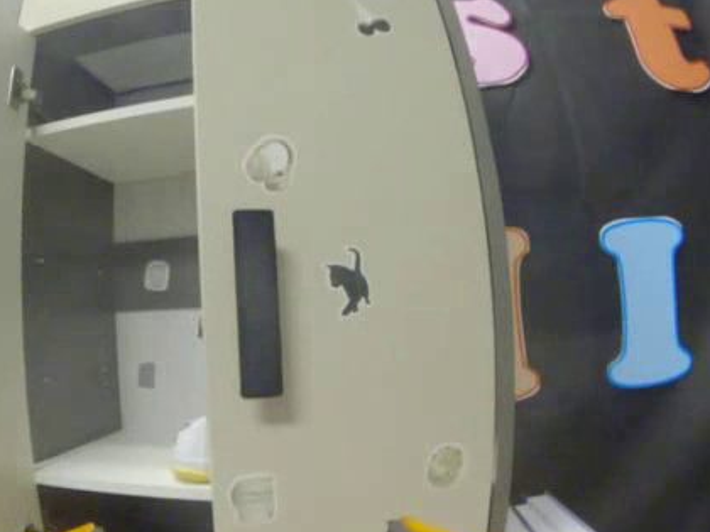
Prompt: Roughly how far is the spot at <220, 19> from the spot at <313, 63> in the actual scene?
Response: 9 centimeters

Prompt: what depth is the spot at <176, 63> at
Response: 71 centimeters

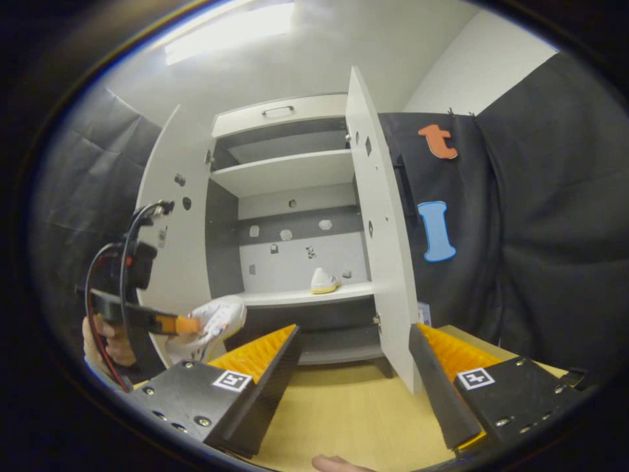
Prompt: Roughly how far is the spot at <525, 249> from the spot at <210, 292> in the actual scene?
Response: 122 centimeters

Prompt: what depth is the spot at <210, 292> at
Response: 56 centimeters

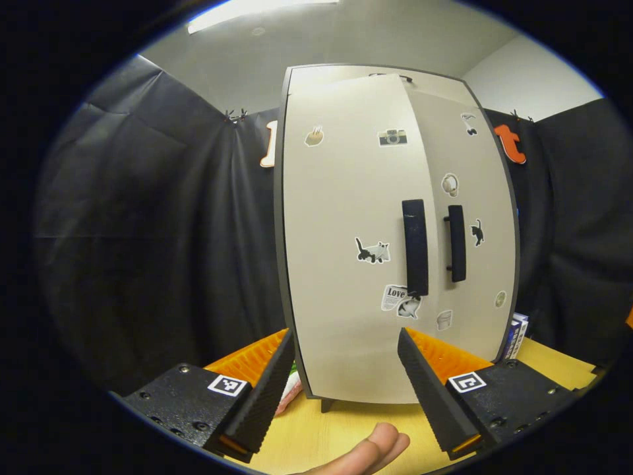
Prompt: Roughly how far is the spot at <380, 167> from the spot at <514, 292> in the actual scene?
Response: 46 centimeters

Prompt: what depth is the spot at <514, 292> at
Response: 32 centimeters

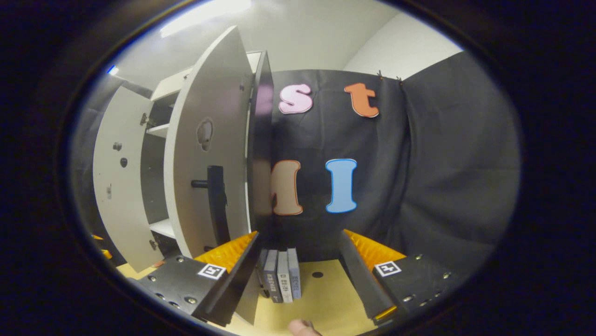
Prompt: Roughly how far is the spot at <353, 102> from the spot at <419, 142> in the actual scene?
Response: 45 centimeters

Prompt: what depth is the spot at <363, 97> at
Response: 71 centimeters

